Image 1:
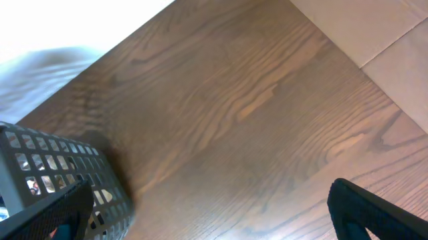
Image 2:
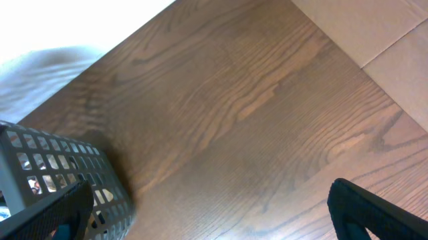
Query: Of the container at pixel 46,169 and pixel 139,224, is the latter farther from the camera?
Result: Yes.
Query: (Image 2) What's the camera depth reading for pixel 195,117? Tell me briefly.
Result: The distance between the lens and pixel 195,117 is 499 mm.
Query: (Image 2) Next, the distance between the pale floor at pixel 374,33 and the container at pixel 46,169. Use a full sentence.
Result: Going straight from the pale floor at pixel 374,33 to the container at pixel 46,169 covers 663 mm.
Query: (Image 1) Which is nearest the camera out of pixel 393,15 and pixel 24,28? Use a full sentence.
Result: Comparing how far pixel 393,15 and pixel 24,28 are from the camera, the nearer is pixel 24,28.
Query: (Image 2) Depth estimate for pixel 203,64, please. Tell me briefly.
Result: Looking through the camera, pixel 203,64 is about 517 mm away.
